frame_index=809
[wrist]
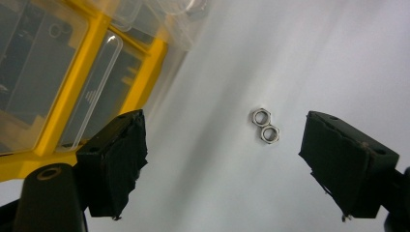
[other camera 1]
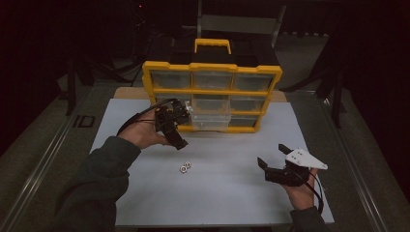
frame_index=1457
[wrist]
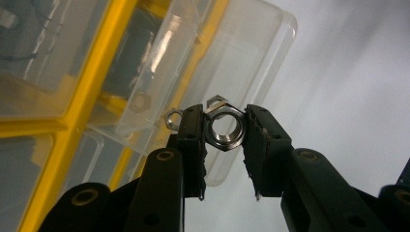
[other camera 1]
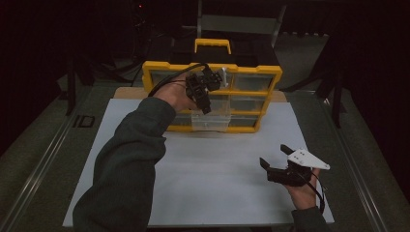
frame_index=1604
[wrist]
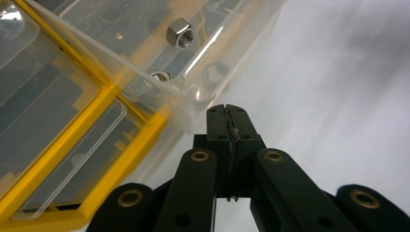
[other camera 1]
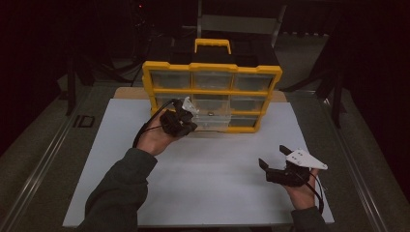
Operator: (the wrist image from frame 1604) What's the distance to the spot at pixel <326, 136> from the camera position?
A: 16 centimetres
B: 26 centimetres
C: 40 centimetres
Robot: B: 26 centimetres
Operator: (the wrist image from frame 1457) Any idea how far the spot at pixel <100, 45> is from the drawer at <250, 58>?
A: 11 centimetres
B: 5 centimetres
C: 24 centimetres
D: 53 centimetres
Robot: C: 24 centimetres
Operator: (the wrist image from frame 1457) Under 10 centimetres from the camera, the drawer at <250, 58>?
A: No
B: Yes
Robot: A: No
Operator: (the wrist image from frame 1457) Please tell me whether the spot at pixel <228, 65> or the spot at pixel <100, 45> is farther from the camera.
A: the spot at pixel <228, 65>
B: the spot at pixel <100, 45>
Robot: A: the spot at pixel <228, 65>
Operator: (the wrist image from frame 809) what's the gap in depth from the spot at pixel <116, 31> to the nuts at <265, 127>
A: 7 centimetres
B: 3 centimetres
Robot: A: 7 centimetres
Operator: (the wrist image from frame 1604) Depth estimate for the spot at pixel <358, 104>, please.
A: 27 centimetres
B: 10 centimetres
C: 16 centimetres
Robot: A: 27 centimetres
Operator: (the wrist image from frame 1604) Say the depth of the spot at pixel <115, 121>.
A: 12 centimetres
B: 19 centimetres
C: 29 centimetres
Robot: B: 19 centimetres
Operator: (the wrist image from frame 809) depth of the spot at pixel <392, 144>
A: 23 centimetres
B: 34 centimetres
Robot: A: 23 centimetres
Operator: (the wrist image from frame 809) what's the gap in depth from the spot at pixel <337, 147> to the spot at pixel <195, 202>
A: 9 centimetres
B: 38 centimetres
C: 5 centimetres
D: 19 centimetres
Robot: D: 19 centimetres
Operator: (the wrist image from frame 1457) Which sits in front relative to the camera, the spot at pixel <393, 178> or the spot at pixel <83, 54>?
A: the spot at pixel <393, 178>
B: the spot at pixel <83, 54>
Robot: B: the spot at pixel <83, 54>
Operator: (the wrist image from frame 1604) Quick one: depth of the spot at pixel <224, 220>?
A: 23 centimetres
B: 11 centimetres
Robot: A: 23 centimetres
